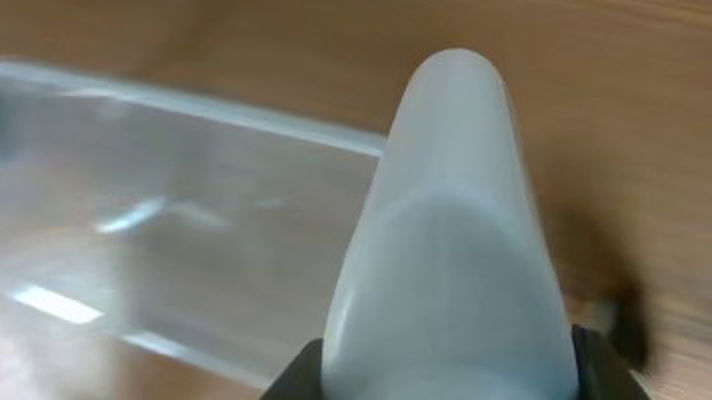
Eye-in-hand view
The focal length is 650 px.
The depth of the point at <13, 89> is 52 cm.
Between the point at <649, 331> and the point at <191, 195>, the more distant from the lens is the point at <191, 195>.
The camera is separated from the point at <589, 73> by 35 cm.
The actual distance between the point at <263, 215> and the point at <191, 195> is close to 6 cm.
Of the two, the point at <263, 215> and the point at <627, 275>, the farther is the point at <263, 215>.
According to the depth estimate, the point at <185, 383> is 49 cm from the camera.
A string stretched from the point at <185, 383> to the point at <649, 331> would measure 32 cm.
